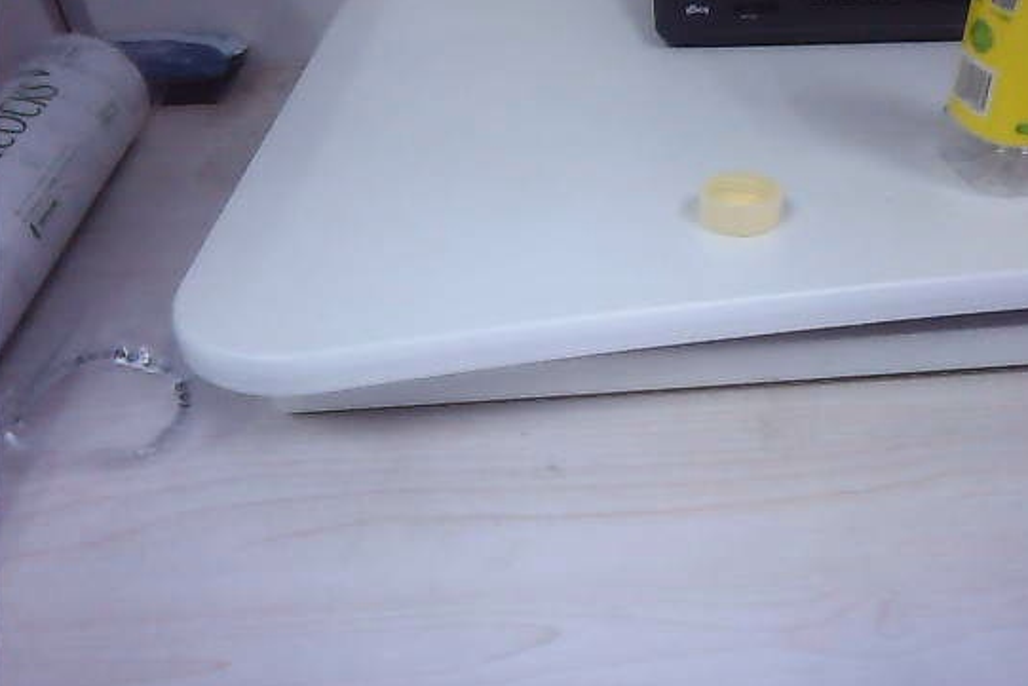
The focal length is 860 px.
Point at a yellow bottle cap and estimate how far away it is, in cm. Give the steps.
Position in the image: (742, 206)
Endpoints: (696, 204), (781, 204)
Apparent span = 781 − 696 = 85 px
Actual span ≈ 3.4 cm
Depth = focal length × actual span / apparent span = 860 × 3.4 / 85 = 34.4 cm
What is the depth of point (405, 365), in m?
0.30
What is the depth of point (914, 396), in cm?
35.4
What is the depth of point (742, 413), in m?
0.35
